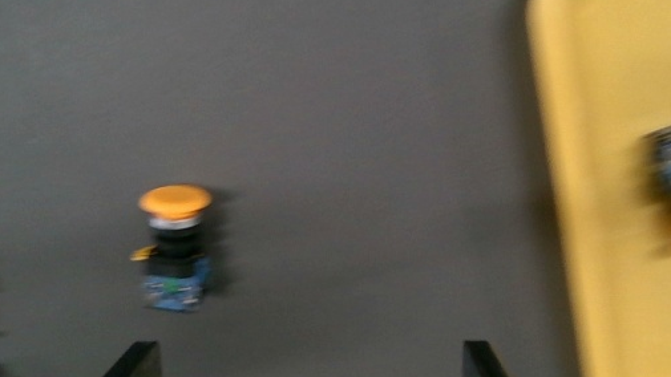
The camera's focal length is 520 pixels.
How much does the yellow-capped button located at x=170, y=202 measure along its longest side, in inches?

Roughly 1.7 in.

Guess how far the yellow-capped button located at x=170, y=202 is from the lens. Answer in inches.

Roughly 12.5 in from the viewpoint.

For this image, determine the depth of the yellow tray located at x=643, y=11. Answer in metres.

It's 0.290 m away.

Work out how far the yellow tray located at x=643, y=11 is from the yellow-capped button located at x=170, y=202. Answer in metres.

0.300 m

